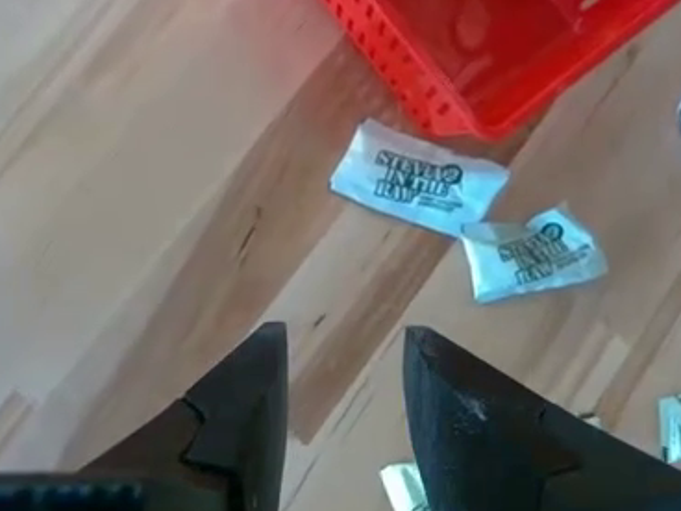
how far away is the spot at pixel (x=472, y=130) from the camera in this shot
Give it in cm. No need to be exact. Tell me briefly.
About 19 cm.
Now find how far the spot at pixel (x=544, y=445) is from the spot at pixel (x=197, y=234). Give it in cm. No need to be exact. Tell me briefly.
Just about 18 cm.
Between the spot at pixel (x=593, y=334) and the spot at pixel (x=594, y=54), how far is it? Give it in cm. No need to be exact. Tell me briefly.
Straight line: 11 cm.
Find the depth of the spot at pixel (x=544, y=445). Give it in cm. No need to be exact. Tell me briefly.
Depth: 7 cm.
Tell me how far into the scene the spot at pixel (x=197, y=234) sits, measured from the camera. Give it in cm. No need to be exact. Tell me briefly.
It's 23 cm away.
